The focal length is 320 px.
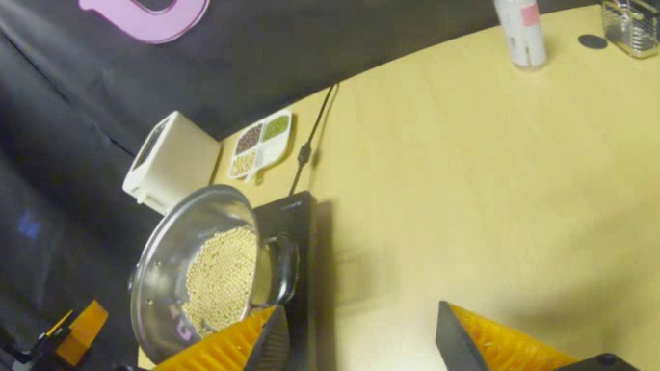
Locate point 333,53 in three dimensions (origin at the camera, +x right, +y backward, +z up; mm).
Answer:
(3, -556, 292)

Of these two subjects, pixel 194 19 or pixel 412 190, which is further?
pixel 194 19

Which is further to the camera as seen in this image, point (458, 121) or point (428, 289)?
point (458, 121)

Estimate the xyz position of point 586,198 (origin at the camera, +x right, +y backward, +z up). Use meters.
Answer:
(0.273, -0.248, -0.015)

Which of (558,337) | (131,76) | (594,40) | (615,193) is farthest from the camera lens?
(131,76)

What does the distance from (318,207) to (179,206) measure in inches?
7.94

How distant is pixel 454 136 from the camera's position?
1.295 ft

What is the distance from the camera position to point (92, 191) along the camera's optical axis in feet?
2.159

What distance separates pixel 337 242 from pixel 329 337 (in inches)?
5.57

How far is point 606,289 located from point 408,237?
0.237 metres

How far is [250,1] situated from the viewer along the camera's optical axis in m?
0.448

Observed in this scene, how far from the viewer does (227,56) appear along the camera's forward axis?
53.5 centimetres

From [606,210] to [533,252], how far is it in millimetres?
101

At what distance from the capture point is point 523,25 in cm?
31.1

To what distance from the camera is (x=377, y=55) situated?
56.3 cm

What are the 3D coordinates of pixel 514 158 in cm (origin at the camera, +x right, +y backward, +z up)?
(22.2, -32.6, 3.8)

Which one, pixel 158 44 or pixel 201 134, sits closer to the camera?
pixel 158 44

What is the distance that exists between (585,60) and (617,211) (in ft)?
0.979

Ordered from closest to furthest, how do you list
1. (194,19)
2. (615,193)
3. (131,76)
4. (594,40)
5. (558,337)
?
1. (558,337)
2. (615,193)
3. (594,40)
4. (194,19)
5. (131,76)

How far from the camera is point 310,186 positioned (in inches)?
19.29

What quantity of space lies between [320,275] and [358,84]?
42.0 centimetres

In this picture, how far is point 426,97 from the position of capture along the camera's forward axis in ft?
1.529

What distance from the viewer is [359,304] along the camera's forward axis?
13.08 inches
